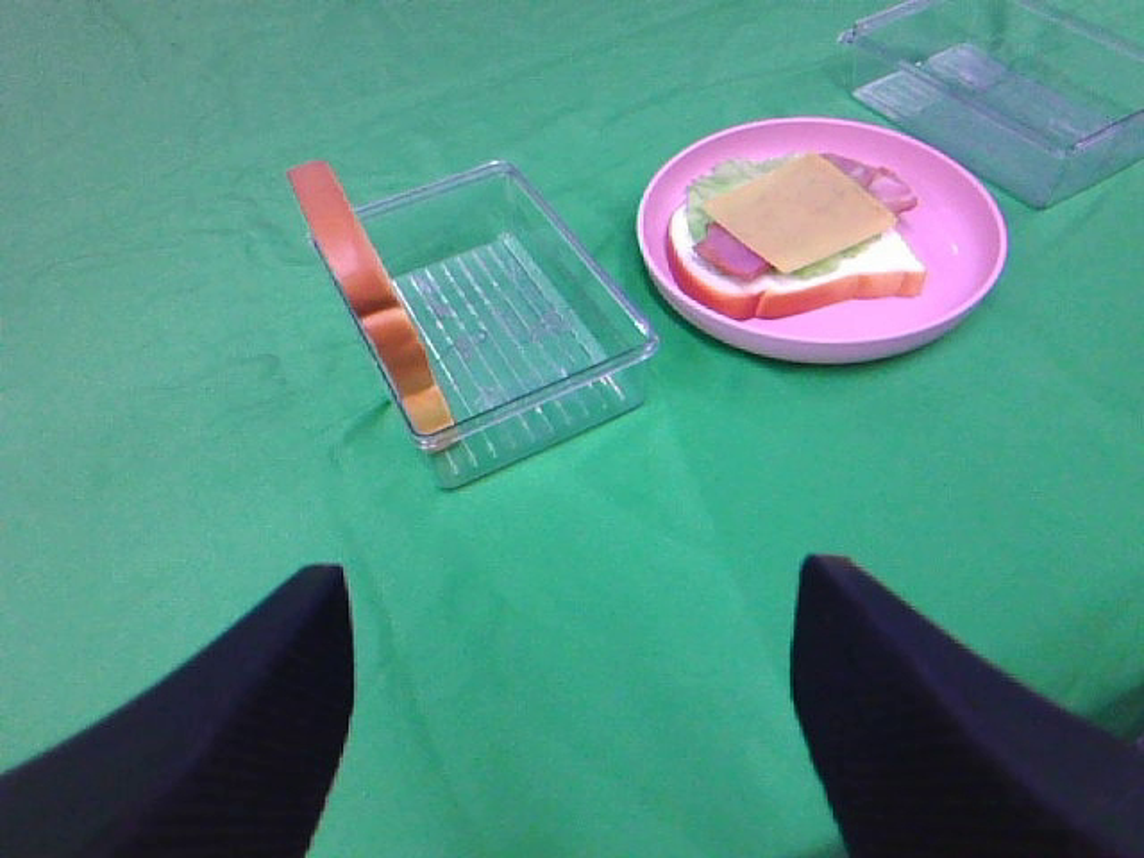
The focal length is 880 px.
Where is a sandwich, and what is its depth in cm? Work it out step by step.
Location: (792, 233)
Edges: (666, 247), (898, 225)
Size in the image = √((898 - 666)² + (247 - 225)²) = 233 px
Actual size ≈ 13.4 cm
Depth = focal length · actual size / size in the image = 880 · 13.4 / 233 = 50.6 cm
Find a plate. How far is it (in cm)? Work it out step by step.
Location: (955, 227)
Edges: (639, 239), (1007, 239)
Size in the image = 1007 - 639 = 368 px
Actual size ≈ 20.7 cm
Depth = focal length · actual size / size in the image = 880 · 20.7 / 368 = 49.5 cm
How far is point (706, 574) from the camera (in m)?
0.407
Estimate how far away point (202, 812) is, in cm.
7.4
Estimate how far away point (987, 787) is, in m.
0.072
